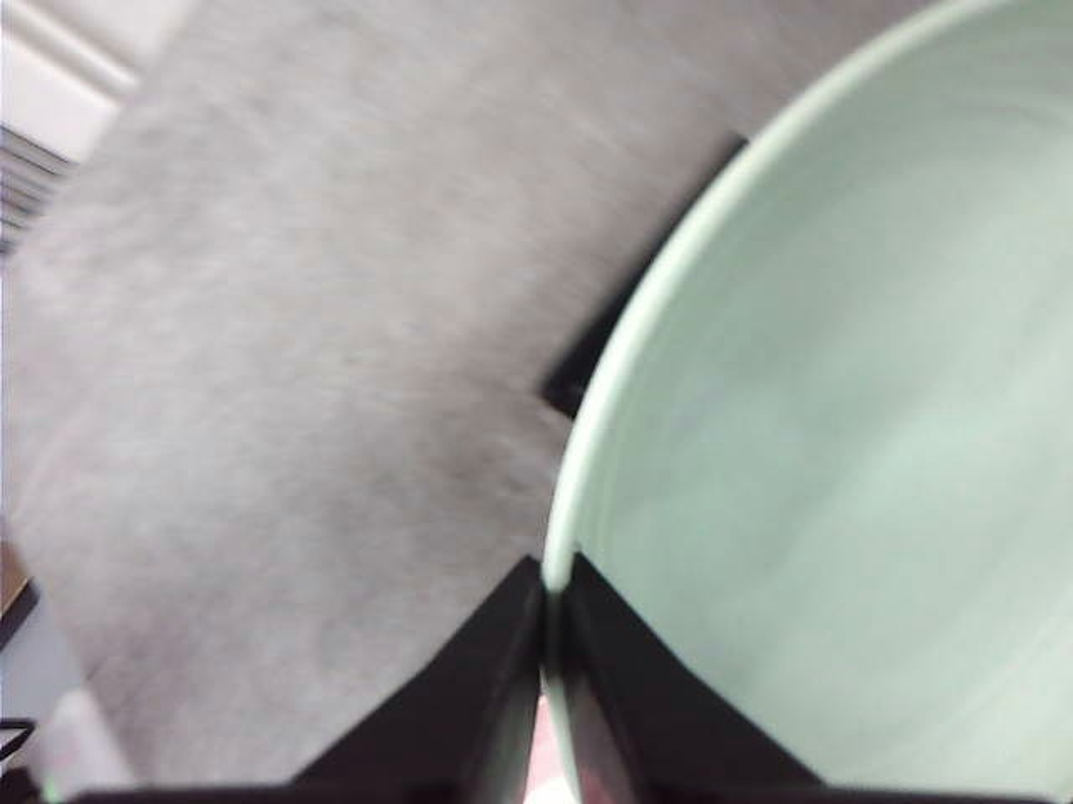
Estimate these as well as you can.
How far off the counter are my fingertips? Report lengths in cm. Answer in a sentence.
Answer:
The tips are 20.0 cm up.
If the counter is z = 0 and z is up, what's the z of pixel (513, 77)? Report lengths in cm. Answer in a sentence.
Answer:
It's 0.0 cm up.
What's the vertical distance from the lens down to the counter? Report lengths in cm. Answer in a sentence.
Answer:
The camera is at 31.5 cm.
